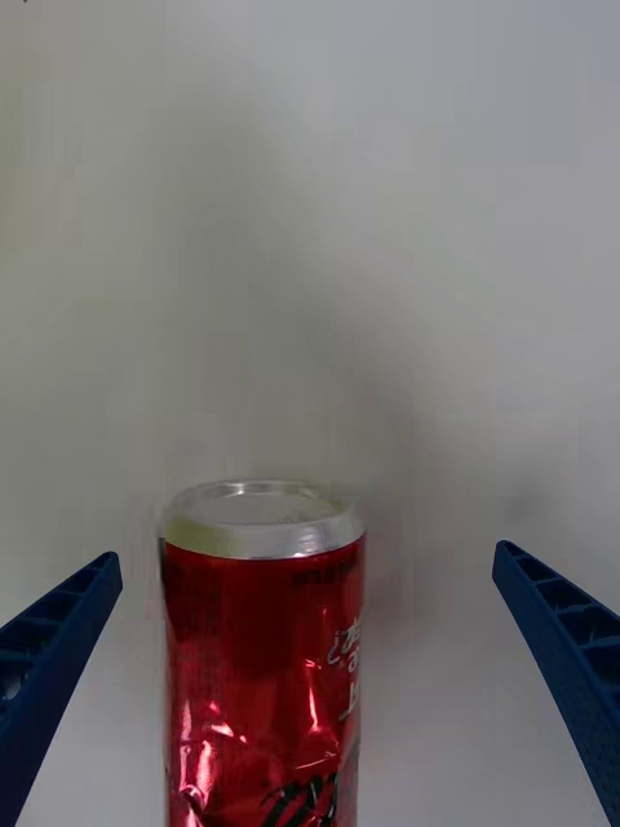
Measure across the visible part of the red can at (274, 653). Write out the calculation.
Physical size ≈ 4.5 cm
Edges: (167, 653), (358, 653)
Size in pixels = 358 − 167 = 191 px
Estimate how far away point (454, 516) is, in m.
0.152
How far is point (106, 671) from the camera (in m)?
0.168
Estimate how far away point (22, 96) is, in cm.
15.2
